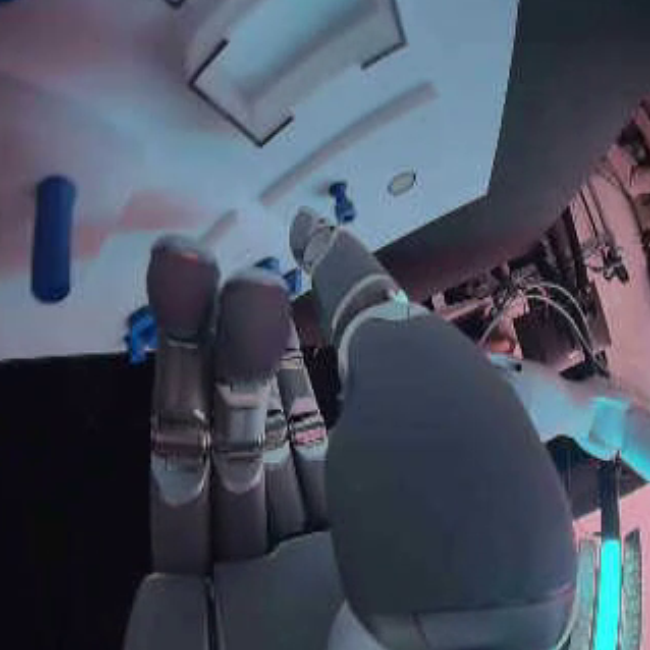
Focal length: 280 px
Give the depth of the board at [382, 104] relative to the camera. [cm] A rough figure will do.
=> 13 centimetres
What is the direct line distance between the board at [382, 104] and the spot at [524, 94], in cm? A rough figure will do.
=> 11 centimetres
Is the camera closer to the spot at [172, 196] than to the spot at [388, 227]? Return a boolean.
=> true
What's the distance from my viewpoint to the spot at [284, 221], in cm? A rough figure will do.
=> 19 centimetres
